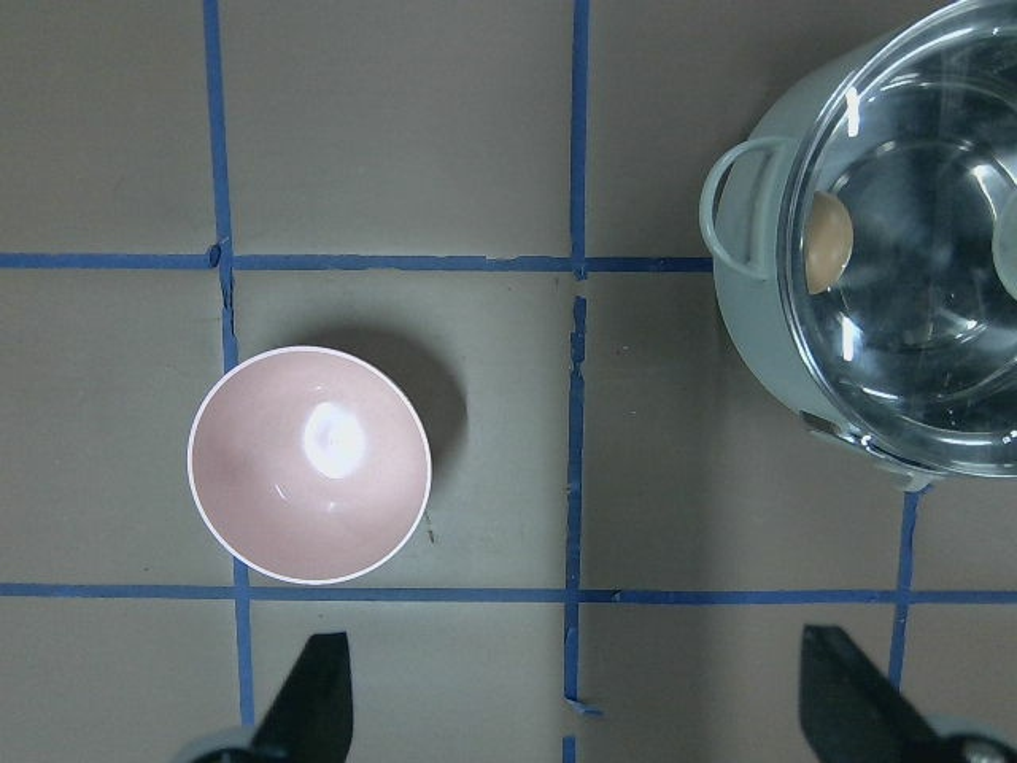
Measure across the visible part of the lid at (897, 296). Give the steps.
Real size ≈ 20.7 cm
Opposite edges: (897, 37), (897, 455)
Apparent size = 455 − 37 = 418 px
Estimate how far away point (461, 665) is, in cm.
54.4
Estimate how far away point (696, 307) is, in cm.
50.2
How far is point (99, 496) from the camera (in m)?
0.524
